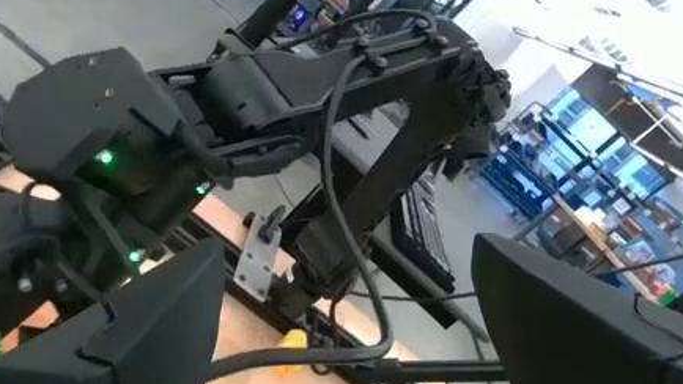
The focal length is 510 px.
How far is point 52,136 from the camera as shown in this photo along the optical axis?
0.744 ft

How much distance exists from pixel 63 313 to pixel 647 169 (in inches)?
216.67

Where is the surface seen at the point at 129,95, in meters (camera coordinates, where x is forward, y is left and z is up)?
(0.241, 0.105, 0.048)

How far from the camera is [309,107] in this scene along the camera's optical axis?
31.5cm

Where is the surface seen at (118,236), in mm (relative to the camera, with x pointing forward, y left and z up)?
(282, 127, -26)

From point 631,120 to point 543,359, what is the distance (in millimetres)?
5558

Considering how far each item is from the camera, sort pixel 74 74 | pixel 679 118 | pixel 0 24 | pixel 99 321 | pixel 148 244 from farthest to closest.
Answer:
pixel 679 118, pixel 0 24, pixel 148 244, pixel 74 74, pixel 99 321

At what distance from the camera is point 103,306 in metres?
0.072

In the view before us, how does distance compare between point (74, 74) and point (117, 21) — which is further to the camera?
point (117, 21)

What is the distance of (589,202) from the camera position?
509.8 centimetres

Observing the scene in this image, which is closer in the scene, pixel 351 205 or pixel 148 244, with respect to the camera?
pixel 148 244

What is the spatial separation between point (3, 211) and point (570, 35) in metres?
5.411

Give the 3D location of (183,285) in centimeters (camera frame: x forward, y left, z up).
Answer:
(8.0, 2.5, -1.5)

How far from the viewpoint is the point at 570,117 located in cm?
508.3

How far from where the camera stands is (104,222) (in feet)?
0.889

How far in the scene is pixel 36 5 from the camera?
2486mm

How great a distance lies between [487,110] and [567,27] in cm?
507.1

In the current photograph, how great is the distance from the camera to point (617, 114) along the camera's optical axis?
4.948m

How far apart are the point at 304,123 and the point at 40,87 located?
0.149 meters

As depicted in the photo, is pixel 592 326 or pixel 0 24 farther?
pixel 0 24

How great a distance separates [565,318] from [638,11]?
5.090 m

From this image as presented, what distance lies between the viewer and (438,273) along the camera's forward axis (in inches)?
39.37

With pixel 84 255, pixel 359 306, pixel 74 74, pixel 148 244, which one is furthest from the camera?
pixel 359 306
